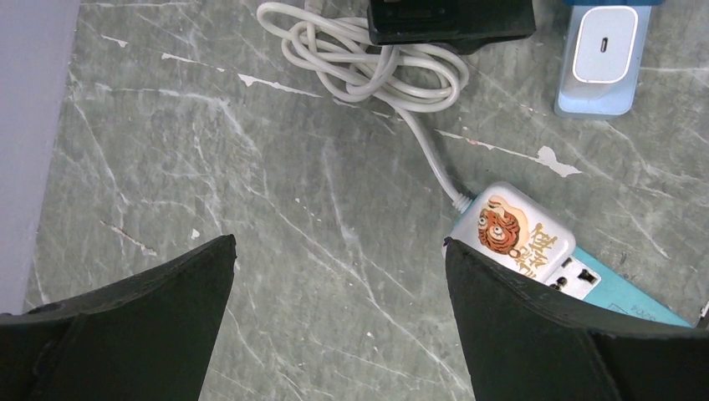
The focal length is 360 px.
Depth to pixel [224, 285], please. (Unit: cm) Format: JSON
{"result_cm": 14.0}
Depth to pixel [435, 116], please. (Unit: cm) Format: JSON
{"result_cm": 30.6}
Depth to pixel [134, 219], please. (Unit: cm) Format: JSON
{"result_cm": 43.6}
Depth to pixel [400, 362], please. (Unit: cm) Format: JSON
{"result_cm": 32.2}
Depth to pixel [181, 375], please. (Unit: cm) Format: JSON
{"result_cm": 10.4}
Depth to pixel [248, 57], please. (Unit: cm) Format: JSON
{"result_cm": 37.1}
